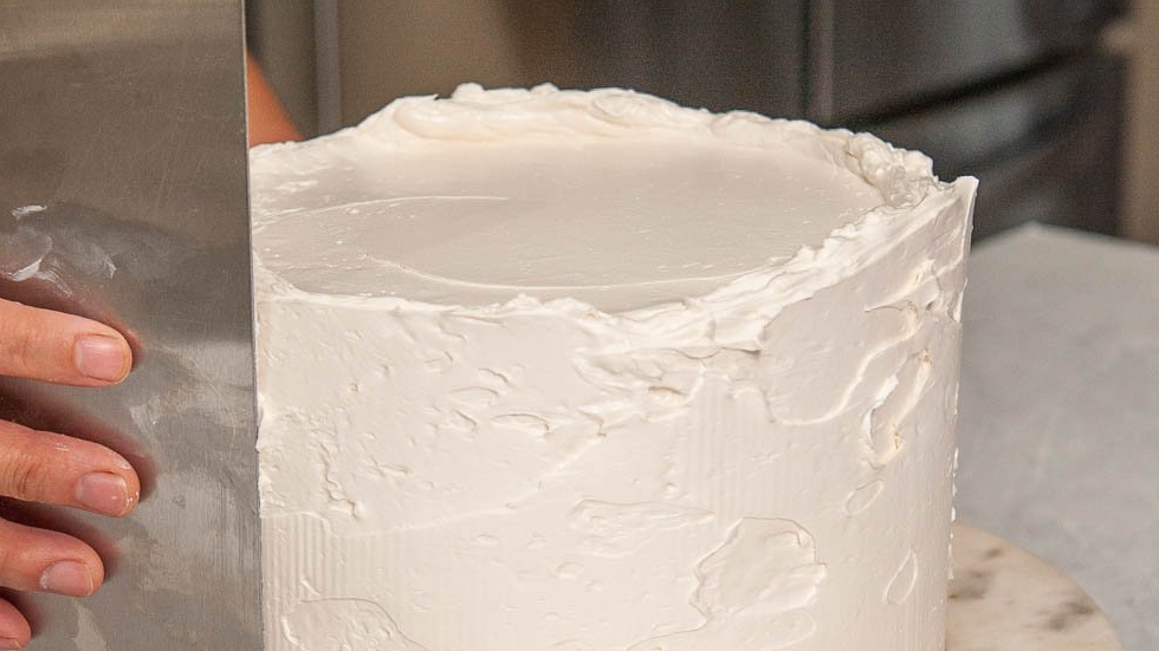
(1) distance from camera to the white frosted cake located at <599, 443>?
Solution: 26.2 inches
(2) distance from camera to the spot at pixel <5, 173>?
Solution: 26.6 inches
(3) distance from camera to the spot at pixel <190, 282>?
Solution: 26.5 inches
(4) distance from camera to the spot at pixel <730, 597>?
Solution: 26.9 inches
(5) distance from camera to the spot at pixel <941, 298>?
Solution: 28.1 inches
